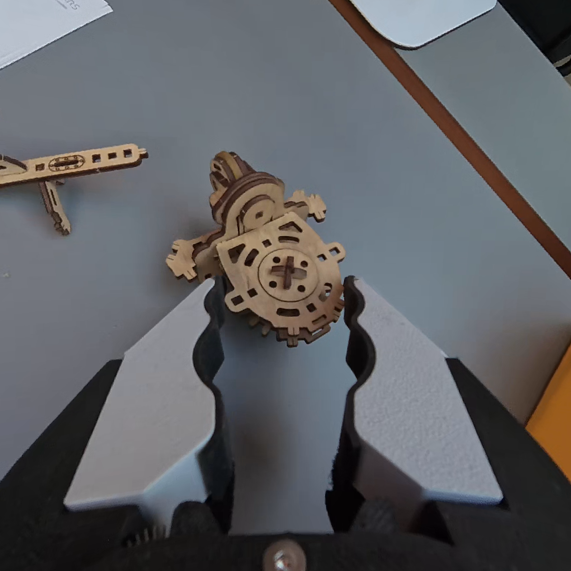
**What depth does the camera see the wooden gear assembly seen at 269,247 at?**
14.4 cm

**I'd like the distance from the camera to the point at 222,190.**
14.6 cm

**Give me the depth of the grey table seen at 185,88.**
20.0 cm

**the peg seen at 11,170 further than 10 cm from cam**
Yes

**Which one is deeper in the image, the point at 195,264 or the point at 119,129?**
The point at 119,129

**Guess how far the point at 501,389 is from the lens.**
20.0 cm

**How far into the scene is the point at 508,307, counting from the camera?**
22.3 cm

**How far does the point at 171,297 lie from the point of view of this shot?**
16.1 cm

